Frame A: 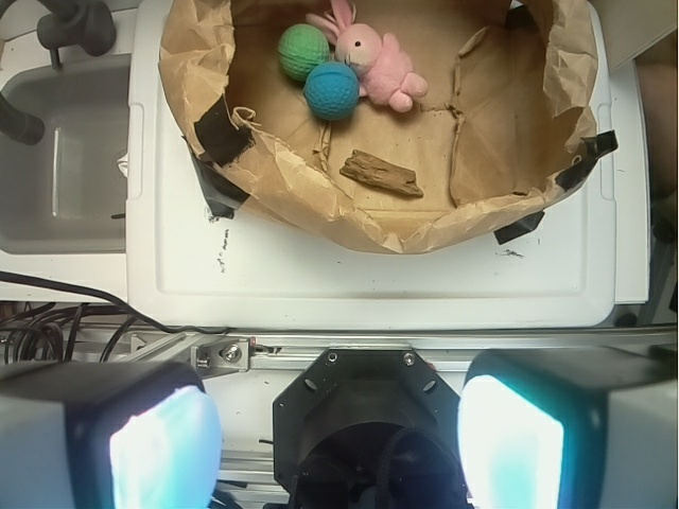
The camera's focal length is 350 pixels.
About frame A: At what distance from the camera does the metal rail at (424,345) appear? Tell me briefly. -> Roughly 284 mm.
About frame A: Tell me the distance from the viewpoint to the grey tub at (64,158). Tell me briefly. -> I'd estimate 374 mm.
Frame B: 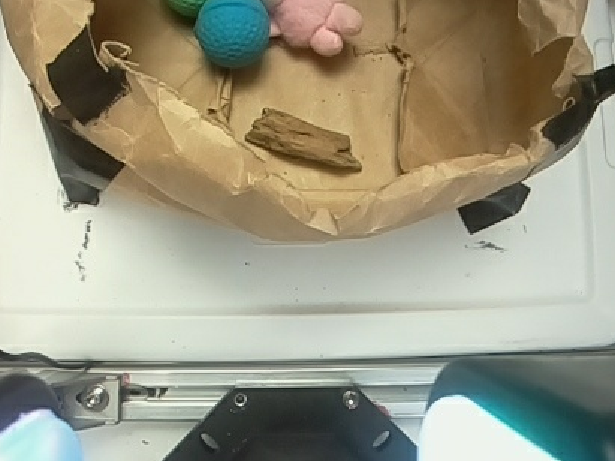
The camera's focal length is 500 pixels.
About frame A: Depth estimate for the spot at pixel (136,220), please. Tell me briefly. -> About 287 mm from the camera.
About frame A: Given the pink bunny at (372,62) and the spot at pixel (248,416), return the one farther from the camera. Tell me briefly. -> It's the spot at pixel (248,416).
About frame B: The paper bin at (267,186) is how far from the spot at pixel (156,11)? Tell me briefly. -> Somewhere around 190 mm.
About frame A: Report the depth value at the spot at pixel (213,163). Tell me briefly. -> The spot at pixel (213,163) sits about 182 mm away.
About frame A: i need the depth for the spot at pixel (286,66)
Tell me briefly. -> Its depth is about 256 mm.
